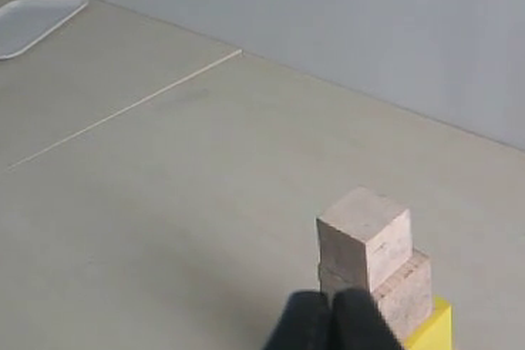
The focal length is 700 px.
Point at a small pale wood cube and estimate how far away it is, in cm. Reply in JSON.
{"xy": [363, 231], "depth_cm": 40.0}
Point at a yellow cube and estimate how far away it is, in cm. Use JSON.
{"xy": [430, 345], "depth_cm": 44.5}
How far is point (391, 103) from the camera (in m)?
0.908
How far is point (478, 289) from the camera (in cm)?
64.0
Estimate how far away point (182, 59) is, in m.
1.087
